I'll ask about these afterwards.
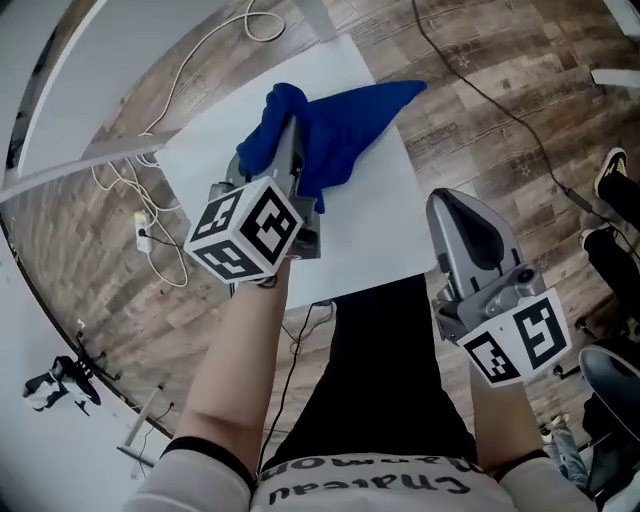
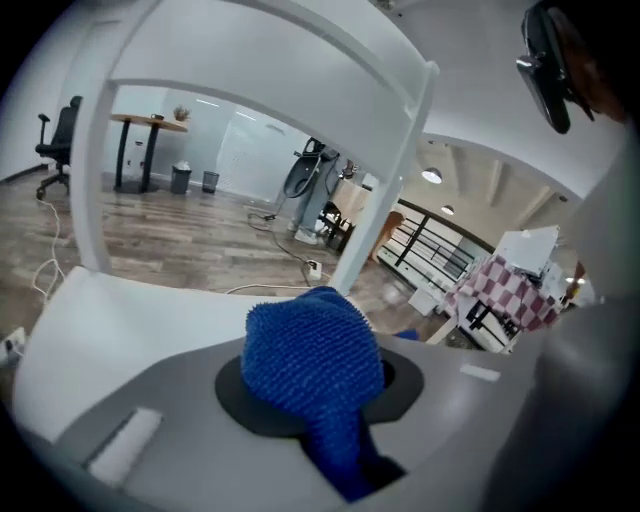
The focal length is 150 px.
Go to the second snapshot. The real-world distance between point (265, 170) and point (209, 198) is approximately 1.12m.
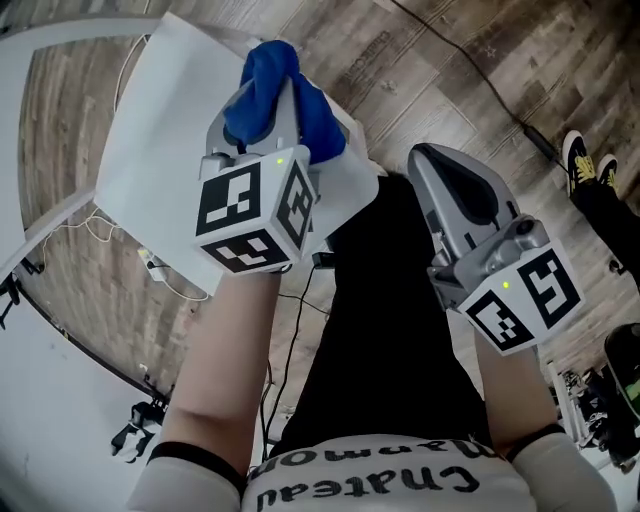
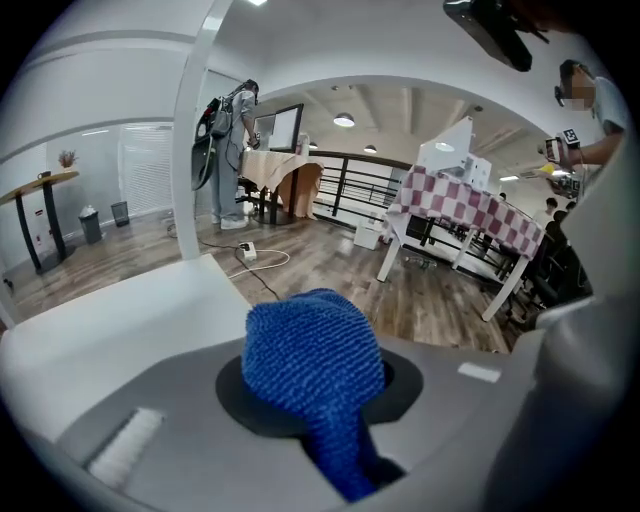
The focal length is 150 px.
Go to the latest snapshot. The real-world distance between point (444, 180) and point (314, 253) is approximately 0.99m.
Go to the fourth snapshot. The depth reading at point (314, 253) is 1.20m.
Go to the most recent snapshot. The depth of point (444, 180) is 0.61m.
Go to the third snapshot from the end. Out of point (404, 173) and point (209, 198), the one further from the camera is point (209, 198).
